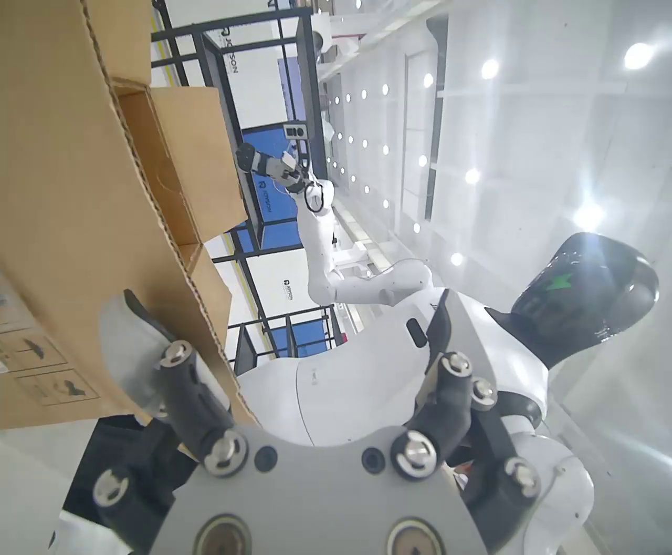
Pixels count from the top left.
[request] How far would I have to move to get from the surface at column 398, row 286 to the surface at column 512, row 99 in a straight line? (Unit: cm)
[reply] around 481.9 cm
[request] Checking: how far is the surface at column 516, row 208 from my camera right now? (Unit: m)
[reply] around 4.129 m
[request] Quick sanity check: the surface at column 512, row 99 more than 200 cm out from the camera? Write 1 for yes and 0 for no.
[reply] 1
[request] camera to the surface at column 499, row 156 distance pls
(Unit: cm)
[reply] around 402.0 cm
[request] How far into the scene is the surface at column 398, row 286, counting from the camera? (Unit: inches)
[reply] around 26.3 in
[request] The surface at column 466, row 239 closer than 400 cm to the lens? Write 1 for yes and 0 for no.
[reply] 0
